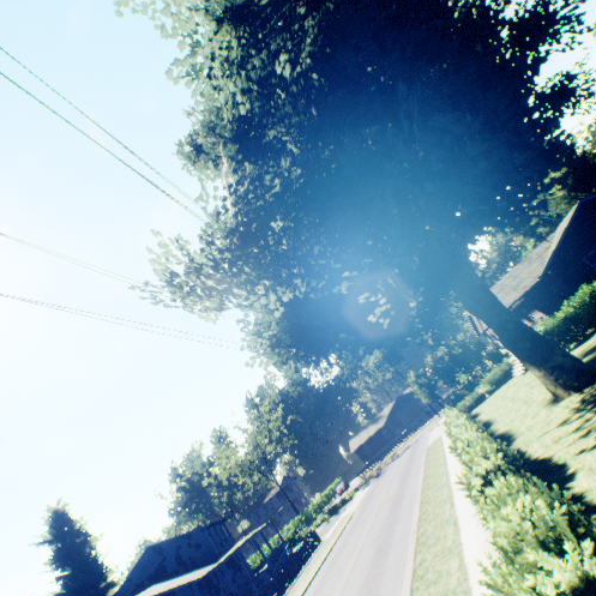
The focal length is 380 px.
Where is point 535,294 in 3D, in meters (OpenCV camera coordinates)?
(21.09, -0.33, 34.87)

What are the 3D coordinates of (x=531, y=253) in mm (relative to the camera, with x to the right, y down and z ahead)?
(20388, -3894, 34259)

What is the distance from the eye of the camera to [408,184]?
11210 millimetres

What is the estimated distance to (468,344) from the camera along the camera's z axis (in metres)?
50.1

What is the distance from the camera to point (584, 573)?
4.70 metres

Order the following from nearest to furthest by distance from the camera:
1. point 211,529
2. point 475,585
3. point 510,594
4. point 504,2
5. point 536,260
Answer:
1. point 510,594
2. point 475,585
3. point 504,2
4. point 536,260
5. point 211,529

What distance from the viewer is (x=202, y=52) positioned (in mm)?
10985

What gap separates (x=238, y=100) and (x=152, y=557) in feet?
147

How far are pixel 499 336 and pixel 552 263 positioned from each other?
51.6 feet

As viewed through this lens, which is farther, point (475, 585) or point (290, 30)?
point (290, 30)

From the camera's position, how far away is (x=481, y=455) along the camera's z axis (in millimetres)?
12110

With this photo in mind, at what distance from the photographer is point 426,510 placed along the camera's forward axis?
1723cm

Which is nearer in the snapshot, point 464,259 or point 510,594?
point 510,594

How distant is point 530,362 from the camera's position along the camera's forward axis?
17.3 metres

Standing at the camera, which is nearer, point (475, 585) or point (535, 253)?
point (475, 585)

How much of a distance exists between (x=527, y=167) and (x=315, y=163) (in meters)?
7.96

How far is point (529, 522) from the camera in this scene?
629 cm

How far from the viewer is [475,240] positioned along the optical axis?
12389mm

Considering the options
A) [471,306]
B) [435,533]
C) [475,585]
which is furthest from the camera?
[471,306]

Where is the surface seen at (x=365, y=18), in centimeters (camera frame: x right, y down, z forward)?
(217, -914, 1271)

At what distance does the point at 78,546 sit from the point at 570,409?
6336cm

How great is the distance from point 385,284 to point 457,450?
9.92 metres

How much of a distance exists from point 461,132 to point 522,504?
784 centimetres
